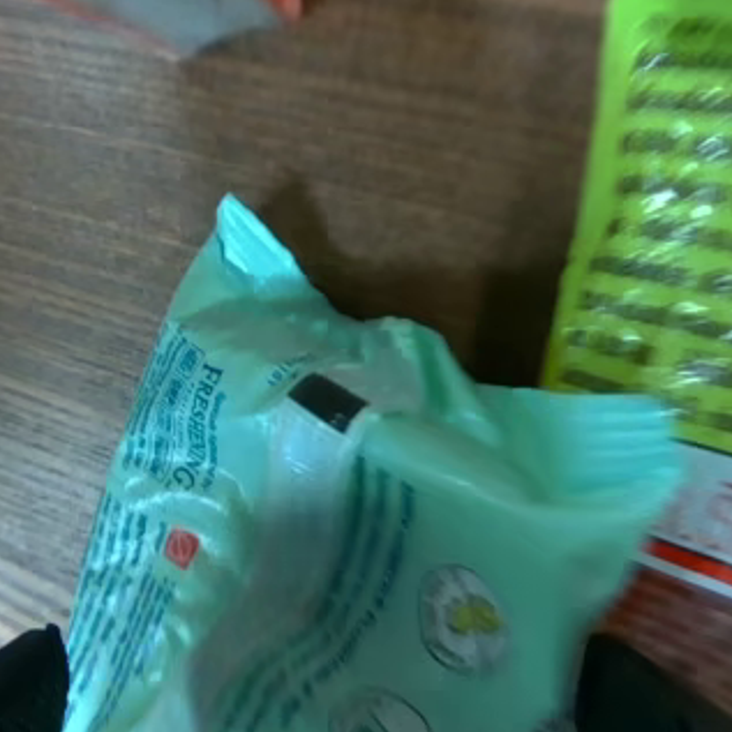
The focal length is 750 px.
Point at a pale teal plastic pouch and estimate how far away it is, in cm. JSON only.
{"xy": [370, 523], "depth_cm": 8.6}
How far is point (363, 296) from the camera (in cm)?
12.1
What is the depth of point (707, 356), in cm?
8.4
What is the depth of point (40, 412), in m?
0.147
